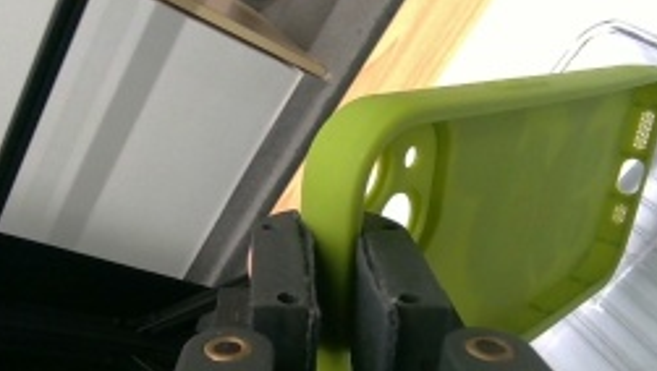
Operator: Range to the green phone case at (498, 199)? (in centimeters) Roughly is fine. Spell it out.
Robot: fifteen centimetres
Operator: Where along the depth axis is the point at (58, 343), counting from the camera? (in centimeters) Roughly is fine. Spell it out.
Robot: one hundred sixteen centimetres
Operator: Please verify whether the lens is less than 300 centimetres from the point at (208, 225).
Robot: yes
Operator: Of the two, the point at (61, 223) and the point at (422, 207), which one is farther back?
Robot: the point at (61, 223)
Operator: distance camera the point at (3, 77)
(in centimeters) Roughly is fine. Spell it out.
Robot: one hundred fifteen centimetres
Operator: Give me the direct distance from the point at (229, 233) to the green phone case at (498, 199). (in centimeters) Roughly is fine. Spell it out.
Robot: one hundred fifty-three centimetres
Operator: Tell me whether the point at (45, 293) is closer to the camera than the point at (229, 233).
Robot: yes
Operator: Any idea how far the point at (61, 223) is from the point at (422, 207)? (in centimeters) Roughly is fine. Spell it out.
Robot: one hundred forty-three centimetres
